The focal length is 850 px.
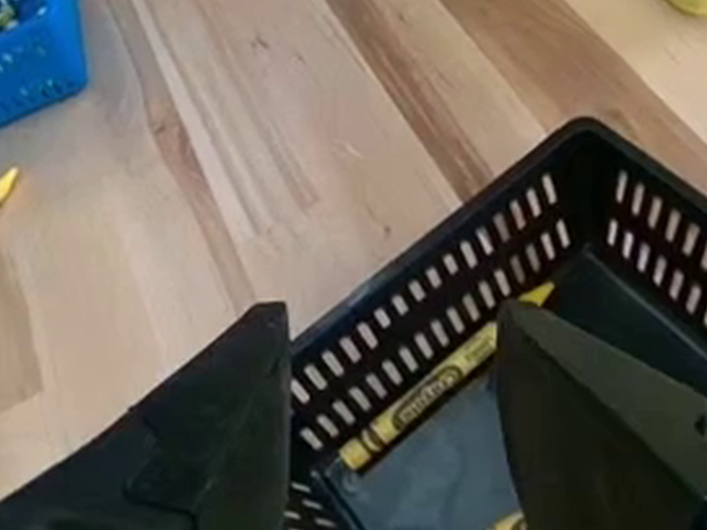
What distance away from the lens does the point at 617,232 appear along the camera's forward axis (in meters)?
0.281

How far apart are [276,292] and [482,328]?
0.276 feet

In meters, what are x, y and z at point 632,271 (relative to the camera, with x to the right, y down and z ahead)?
(0.093, 0.002, 0.286)

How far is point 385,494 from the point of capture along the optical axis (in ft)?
0.918

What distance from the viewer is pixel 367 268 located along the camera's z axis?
0.326 m

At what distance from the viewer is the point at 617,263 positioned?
29.1 cm

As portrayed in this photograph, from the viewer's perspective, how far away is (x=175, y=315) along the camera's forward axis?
0.340m

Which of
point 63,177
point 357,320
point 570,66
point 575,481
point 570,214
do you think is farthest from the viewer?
point 63,177

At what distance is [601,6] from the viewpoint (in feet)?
1.171

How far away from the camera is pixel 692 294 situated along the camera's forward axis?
0.871 ft

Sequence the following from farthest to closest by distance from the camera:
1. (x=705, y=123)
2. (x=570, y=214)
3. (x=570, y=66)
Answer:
(x=570, y=66)
(x=705, y=123)
(x=570, y=214)

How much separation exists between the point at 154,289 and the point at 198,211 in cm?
3.9

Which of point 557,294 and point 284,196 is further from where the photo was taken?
point 284,196

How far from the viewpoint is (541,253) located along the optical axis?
11.29 inches

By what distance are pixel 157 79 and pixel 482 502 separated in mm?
256

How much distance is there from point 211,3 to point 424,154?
0.523ft

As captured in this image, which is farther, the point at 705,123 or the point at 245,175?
the point at 245,175

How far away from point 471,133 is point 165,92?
156mm

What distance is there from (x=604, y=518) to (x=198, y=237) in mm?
293

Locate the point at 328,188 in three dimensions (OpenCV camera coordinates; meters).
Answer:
(-0.010, -0.032, 0.350)

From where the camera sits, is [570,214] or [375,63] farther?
[375,63]

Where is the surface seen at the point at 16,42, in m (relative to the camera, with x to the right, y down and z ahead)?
(-0.155, -0.102, 0.377)

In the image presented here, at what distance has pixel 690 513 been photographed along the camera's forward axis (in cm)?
6.4
